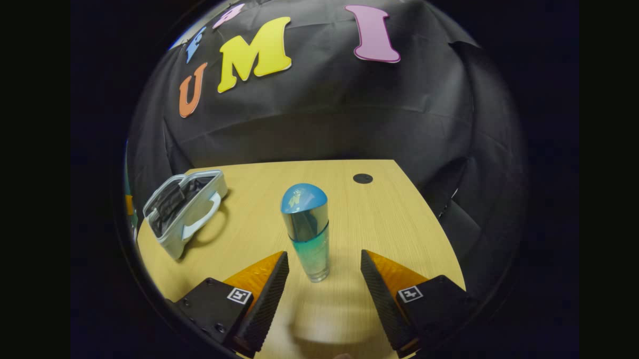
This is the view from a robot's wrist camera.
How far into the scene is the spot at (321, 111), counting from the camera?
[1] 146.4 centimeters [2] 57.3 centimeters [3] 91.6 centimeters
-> [2] 57.3 centimeters
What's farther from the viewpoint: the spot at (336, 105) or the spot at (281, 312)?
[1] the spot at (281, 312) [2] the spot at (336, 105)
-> [2] the spot at (336, 105)
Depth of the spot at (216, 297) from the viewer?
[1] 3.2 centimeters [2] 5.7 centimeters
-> [2] 5.7 centimeters
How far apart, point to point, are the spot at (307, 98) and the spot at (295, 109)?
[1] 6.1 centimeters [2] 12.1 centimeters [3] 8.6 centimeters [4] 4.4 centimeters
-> [1] 6.1 centimeters
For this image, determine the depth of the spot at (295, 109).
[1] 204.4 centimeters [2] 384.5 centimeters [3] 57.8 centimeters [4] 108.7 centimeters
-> [3] 57.8 centimeters
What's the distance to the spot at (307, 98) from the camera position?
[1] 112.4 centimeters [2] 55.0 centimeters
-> [2] 55.0 centimeters
